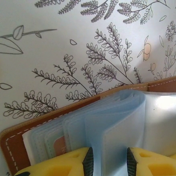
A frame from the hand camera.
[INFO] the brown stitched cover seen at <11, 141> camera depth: 72 millimetres
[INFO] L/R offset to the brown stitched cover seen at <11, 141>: Left by 46 millimetres
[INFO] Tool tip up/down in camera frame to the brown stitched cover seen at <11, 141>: Up
